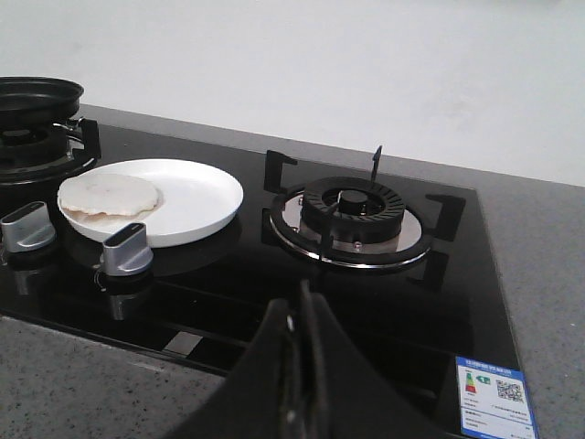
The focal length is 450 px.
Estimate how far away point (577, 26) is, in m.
0.596
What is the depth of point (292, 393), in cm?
8.6
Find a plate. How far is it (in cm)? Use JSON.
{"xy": [196, 196], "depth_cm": 51.7}
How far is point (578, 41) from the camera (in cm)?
60.4
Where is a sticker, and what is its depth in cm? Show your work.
Position in the image: (494, 398)
Opposite edges: (458, 397), (528, 397)
Size in the image = 528 − 458 = 70 px
Physical size ≈ 4.8 cm
Distance from the camera = focal length × physical size ÷ size in the image = 450 × 4.8 ÷ 70 = 30.9 cm
